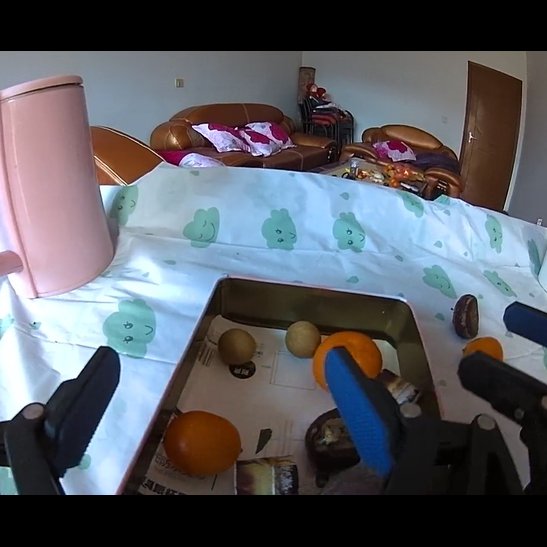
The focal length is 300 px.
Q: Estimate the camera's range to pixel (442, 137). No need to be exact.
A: roughly 336 centimeters
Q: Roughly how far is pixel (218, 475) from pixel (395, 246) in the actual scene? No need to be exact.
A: roughly 35 centimeters
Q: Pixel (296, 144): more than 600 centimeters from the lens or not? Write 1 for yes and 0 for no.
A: 0
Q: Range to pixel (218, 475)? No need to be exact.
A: roughly 13 centimeters
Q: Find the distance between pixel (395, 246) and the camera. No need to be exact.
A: roughly 38 centimeters
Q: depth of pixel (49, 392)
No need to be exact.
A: roughly 15 centimeters
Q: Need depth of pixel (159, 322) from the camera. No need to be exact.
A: roughly 22 centimeters
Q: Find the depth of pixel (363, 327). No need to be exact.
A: roughly 23 centimeters
